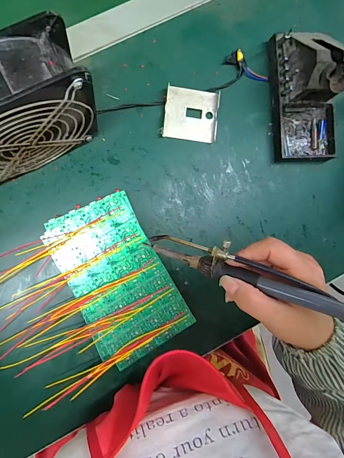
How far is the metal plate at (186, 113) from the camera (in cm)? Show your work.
Edge pixels: (164, 110), (217, 118)
Physical size ≈ 6.8 cm
Apparent size = √((217 − 164)² + (118 − 110)²) = 54 px
Focal length ≈ 300 px
Depth = focal length × physical size ÷ apparent size = 300 × 6.8 ÷ 54 = 37.8 cm
